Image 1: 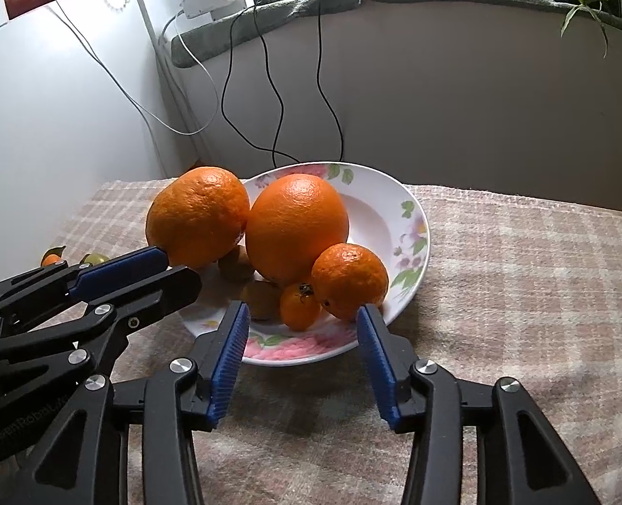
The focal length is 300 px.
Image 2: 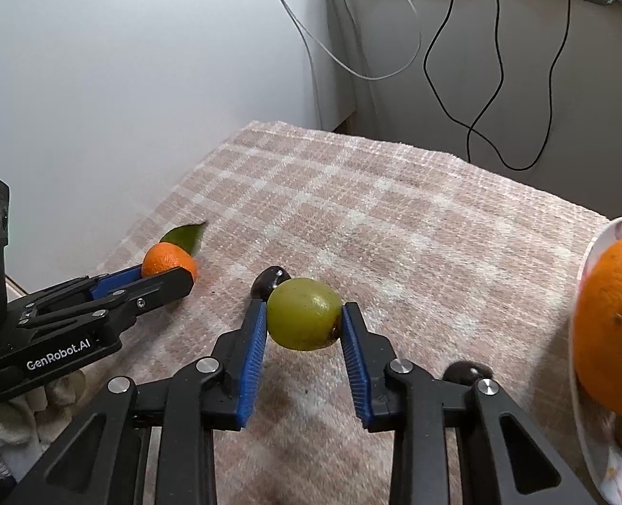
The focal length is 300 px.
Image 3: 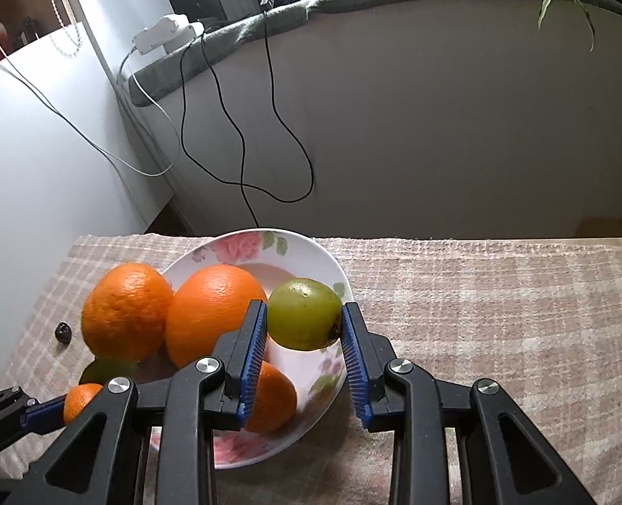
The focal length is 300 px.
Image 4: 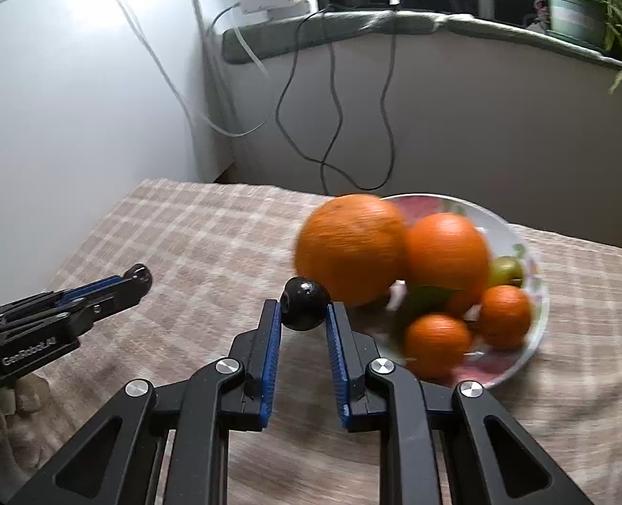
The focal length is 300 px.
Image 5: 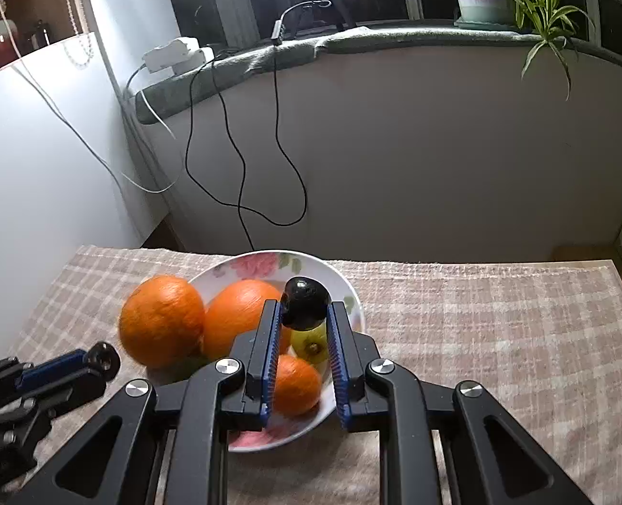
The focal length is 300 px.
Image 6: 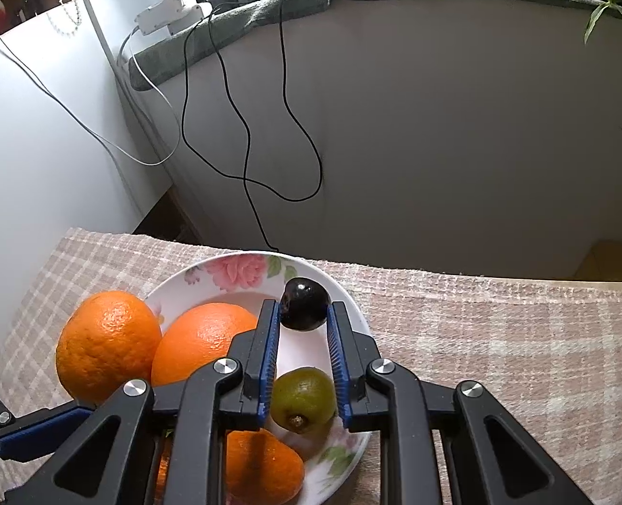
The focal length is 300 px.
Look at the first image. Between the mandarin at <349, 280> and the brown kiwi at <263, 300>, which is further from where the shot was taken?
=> the brown kiwi
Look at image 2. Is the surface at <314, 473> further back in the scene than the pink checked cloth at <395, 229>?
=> no
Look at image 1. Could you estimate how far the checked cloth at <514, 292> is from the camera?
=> approximately 6.4 in
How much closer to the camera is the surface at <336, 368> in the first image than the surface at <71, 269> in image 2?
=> 3.3 in
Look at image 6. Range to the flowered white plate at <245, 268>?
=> approximately 7.8 in
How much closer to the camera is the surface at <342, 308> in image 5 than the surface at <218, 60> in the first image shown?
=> 13.7 in
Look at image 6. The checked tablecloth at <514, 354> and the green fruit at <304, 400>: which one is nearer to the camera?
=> the green fruit
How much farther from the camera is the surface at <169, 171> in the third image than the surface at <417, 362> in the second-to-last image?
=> 16.7 in
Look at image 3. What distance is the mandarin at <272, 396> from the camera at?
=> approximately 4.7 in
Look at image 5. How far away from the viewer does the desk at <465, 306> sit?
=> approximately 8.8 in
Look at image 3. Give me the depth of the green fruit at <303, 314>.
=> approximately 4.5 in
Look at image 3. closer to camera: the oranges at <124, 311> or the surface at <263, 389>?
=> the surface at <263, 389>
